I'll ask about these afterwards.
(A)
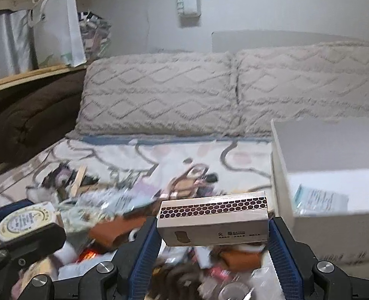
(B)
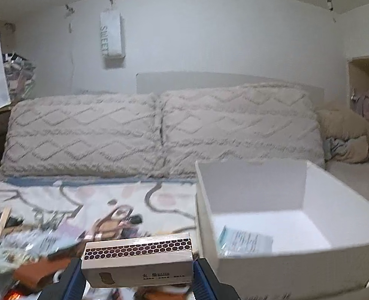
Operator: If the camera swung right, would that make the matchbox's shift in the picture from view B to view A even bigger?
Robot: No.
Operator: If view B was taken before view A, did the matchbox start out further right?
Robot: No.
